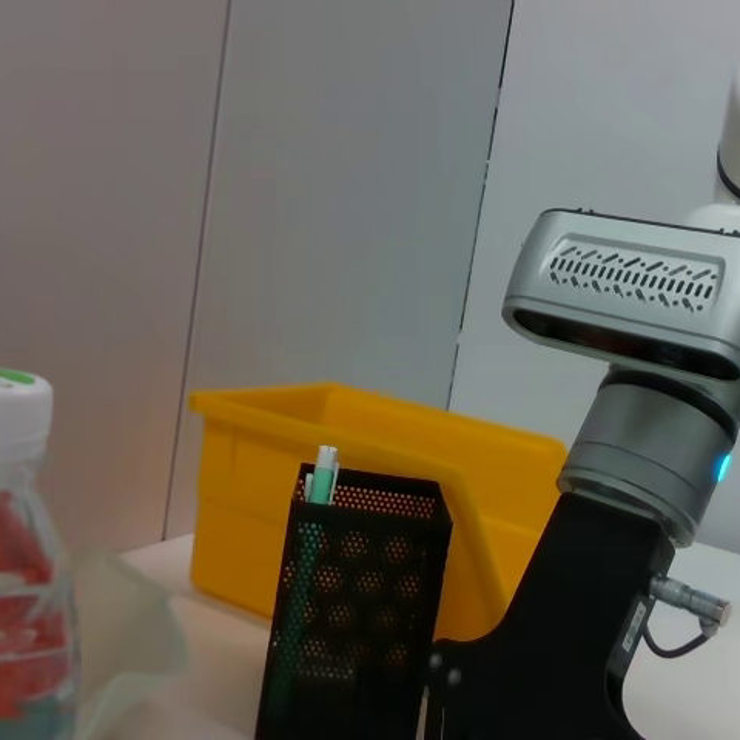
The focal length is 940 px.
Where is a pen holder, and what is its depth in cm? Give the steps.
Pixel: (353, 609)
Endpoints: (276, 599), (435, 623)
Span in pixels = sqrt((435 - 276)**2 + (623 - 599)**2) = 161 px
Physical span ~ 7.0 cm
Depth = focal length * physical span / span in pixels = 940 * 7.0 / 161 = 40.9 cm
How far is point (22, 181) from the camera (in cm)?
49.5
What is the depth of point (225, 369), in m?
0.66
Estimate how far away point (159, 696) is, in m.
0.44
